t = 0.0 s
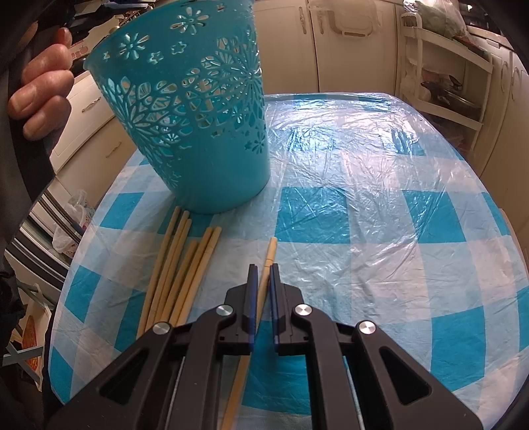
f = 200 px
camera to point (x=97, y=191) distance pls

Approximately 88.3 cm.

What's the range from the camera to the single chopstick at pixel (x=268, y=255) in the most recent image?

Approximately 13.8 cm.

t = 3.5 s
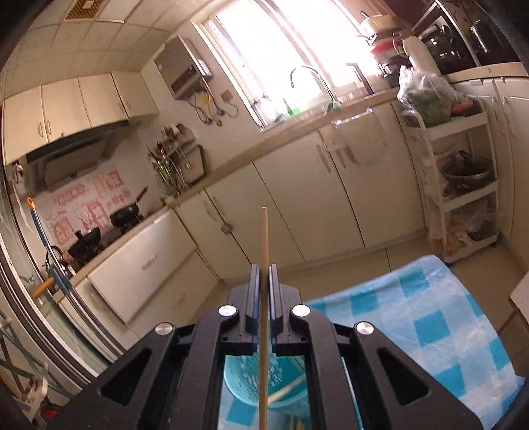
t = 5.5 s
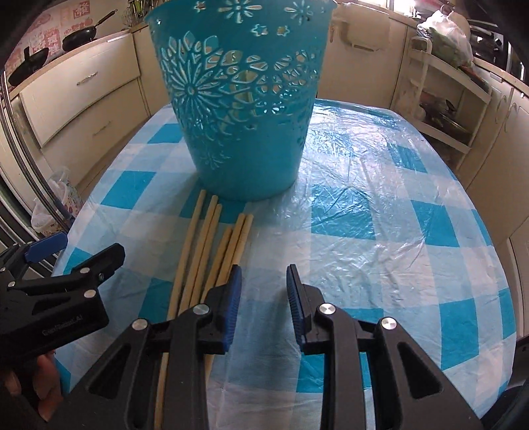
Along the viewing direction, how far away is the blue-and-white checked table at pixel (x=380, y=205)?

Approximately 16.9 cm.

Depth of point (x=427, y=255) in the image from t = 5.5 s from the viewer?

Approximately 13.4 cm.

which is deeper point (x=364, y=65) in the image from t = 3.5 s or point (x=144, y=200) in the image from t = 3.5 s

Point (x=144, y=200) in the image from t = 3.5 s.

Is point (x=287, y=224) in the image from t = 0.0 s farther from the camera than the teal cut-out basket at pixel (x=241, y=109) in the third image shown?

Yes.

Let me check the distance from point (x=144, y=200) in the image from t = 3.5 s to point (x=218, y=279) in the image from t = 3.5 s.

Approximately 105.2 cm.

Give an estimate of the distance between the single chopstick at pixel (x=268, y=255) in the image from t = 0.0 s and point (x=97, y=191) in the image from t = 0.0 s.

Approximately 124.1 cm.

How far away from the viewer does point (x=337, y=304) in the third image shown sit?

Approximately 11.8 cm.

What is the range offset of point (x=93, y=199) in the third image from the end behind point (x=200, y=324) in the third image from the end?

Approximately 79.4 cm.

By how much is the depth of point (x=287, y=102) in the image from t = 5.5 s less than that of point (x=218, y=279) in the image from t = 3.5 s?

145.1 cm.

